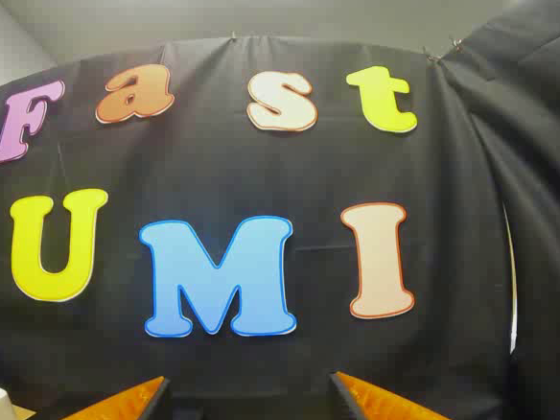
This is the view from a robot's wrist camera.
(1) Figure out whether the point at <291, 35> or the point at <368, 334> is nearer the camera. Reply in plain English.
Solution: Of the point at <368, 334> and the point at <291, 35>, nearest the camera position is the point at <368, 334>.
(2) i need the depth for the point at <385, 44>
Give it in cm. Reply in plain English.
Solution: The range from the camera to the point at <385, 44> is 84.0cm.
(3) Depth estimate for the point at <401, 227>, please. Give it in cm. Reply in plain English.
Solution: The point at <401, 227> has a depth from the camera of 66.8cm.
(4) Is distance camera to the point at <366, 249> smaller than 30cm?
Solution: No.
